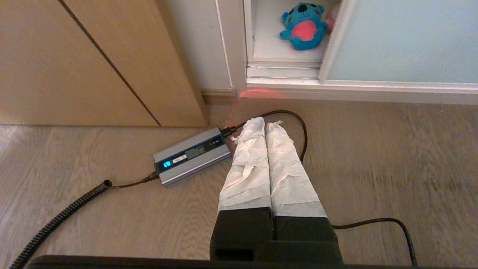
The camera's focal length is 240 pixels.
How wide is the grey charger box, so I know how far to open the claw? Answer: about 10.9 cm
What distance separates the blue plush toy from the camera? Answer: about 79.0 cm
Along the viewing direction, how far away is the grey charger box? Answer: about 74.8 cm
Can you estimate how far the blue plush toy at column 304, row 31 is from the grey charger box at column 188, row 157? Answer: about 55.1 cm
